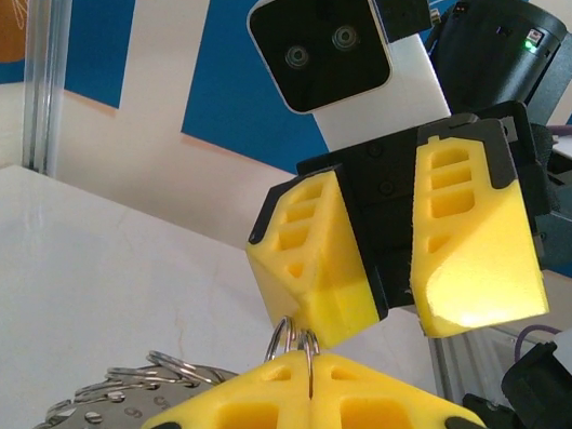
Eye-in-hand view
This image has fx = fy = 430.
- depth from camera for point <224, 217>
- That's 0.743 m.
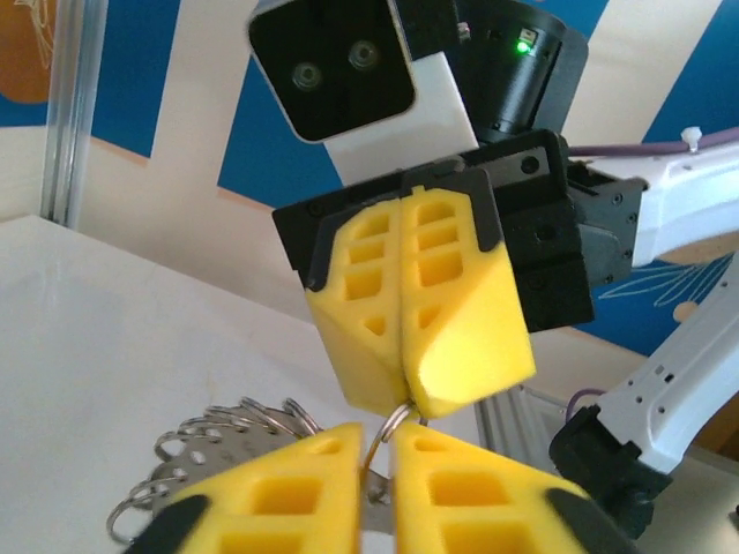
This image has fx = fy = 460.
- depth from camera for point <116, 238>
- That's 0.744 m.
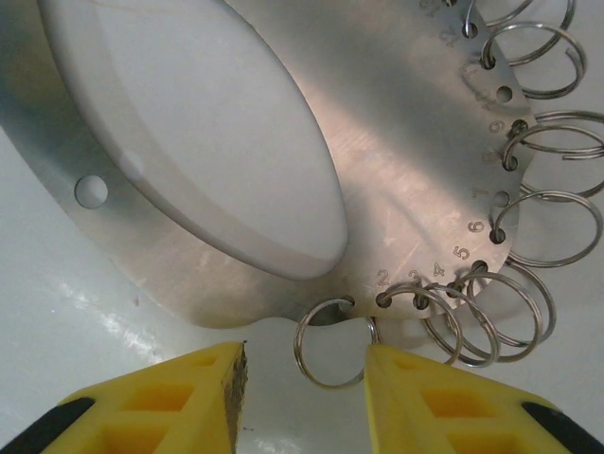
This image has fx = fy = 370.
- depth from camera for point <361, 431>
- That's 0.102 m.
